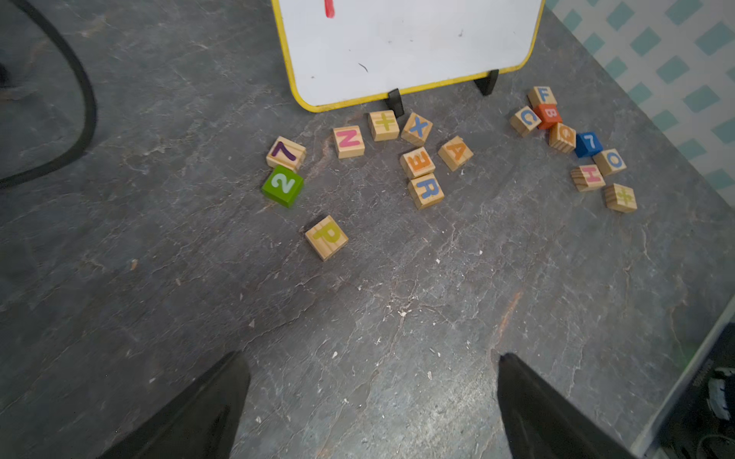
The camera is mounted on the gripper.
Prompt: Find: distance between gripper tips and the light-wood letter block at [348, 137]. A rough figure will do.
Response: 24 cm

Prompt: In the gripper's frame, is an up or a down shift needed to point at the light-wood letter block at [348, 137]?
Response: up

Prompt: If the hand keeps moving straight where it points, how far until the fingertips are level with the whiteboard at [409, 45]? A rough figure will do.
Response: 28 cm

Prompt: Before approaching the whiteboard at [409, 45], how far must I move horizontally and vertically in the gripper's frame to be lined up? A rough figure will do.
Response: 4 cm right, then 12 cm up

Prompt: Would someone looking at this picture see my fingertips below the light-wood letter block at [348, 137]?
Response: yes

